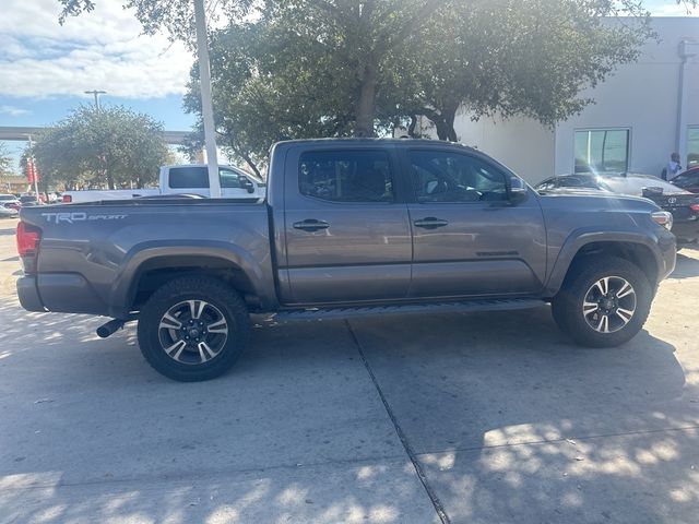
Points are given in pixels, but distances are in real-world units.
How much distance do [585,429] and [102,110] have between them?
35.5 m

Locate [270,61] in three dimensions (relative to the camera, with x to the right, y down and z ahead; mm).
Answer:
(-1478, -3741, 10078)

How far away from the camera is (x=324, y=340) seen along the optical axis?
5.77 metres

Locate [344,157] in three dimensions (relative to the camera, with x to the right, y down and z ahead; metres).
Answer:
(-0.04, -0.95, 4.94)

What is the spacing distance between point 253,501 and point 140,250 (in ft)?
7.64

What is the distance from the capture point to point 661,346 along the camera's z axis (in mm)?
5309

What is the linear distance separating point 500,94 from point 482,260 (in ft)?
41.2

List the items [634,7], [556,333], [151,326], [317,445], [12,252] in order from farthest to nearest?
[12,252] → [634,7] → [556,333] → [151,326] → [317,445]

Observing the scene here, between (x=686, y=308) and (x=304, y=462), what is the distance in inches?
217

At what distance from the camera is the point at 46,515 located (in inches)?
115

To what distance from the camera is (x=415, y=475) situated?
10.6 ft

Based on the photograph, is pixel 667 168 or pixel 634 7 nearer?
pixel 634 7

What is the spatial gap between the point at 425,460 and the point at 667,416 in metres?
1.88

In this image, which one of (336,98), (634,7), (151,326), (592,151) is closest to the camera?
(151,326)

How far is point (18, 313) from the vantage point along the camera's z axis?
7344mm

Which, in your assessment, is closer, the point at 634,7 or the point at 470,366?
the point at 470,366

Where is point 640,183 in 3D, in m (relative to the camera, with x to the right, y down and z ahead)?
(5.38, -1.44, 9.98)

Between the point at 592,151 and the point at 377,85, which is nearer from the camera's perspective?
the point at 377,85

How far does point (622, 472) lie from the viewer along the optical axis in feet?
10.5

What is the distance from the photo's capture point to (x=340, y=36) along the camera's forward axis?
376 inches

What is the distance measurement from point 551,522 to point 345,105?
407 inches

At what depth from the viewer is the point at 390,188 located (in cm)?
490

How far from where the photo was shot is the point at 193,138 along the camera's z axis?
3231cm
